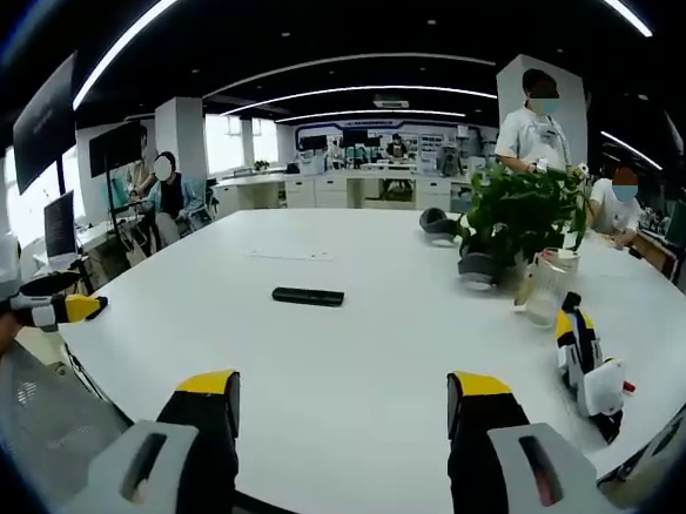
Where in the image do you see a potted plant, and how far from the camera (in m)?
(513,223), 0.457 m

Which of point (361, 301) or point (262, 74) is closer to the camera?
point (361, 301)

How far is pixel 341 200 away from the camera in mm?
2651

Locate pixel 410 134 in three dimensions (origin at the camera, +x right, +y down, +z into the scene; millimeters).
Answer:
(1412, -2595, 4642)

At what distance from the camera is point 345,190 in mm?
2606

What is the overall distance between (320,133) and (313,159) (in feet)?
9.015

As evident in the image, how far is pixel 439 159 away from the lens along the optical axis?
2.735 meters

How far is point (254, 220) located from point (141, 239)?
1600 mm

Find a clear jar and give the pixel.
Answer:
(542, 293)

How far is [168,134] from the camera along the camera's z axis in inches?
114.87

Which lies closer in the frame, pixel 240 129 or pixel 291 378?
pixel 291 378

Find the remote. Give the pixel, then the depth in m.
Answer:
(308,295), 0.492 m

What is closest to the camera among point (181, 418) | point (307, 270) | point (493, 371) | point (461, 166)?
point (181, 418)

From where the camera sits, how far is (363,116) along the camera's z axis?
4.817 m

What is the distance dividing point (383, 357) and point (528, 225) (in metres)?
0.424

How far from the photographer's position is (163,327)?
39.9 cm

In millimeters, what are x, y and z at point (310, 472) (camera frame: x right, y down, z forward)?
(-34, 223, 183)

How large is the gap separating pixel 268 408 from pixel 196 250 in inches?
28.89

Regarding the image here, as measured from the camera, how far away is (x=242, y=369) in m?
0.323

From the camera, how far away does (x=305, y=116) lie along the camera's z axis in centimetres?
493.5
